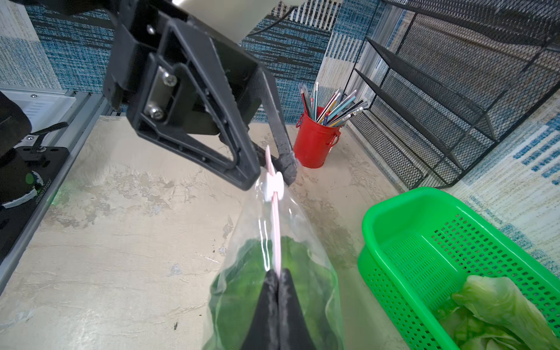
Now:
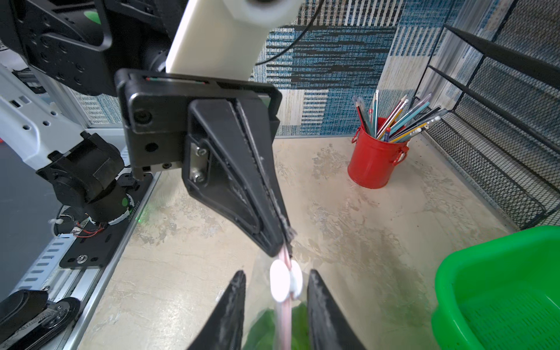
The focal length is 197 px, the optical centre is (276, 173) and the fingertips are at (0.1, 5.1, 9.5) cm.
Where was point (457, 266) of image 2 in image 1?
[375, 214]
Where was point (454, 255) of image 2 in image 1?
[373, 207]
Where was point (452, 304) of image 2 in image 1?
[372, 239]
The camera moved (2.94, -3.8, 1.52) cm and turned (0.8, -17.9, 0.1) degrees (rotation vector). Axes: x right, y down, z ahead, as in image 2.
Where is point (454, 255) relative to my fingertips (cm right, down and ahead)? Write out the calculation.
In image 1: (373, 207)
Lens distortion: small, but non-square pixels can throw off triangulation
Depth ≈ 23.6 cm
Right of the camera ≈ 21.4 cm
Down from the camera ≈ 9.2 cm
Offset = (right, down, depth) − fingertips = (21.4, 9.2, 23.6) − (0.1, 5.1, 9.5) = (21.3, 4.1, 14.1) cm
Is that point where the fingertips would close? no
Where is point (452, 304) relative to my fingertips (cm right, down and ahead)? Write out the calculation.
In image 1: (372, 239)
Lens distortion: small
Corrected for the turn = (372, 239) rotated by (-0.8, 17.9, -0.1) degrees = (467, 259)
Parallax in y = 259 − 304 = -45 px
Pixels from centre = 259 − 173 = 86 px
Depth = (focal length × move down − pixels from centre × move ahead) ÷ parallax = (197 × (-3.8) − 86 × 1.52) ÷ (-45) = (-748.6 − 130.72) ÷ (-45) = -879.32 ÷ (-45) = 19.5 cm
Right of the camera ≈ 17.4 cm
Down from the camera ≈ 12.2 cm
Offset = (right, down, depth) − fingertips = (17.4, 12.2, 19.5) − (0.1, 5.1, 9.5) = (17.3, 7.1, 10.0) cm
Is that point where the fingertips would close? no
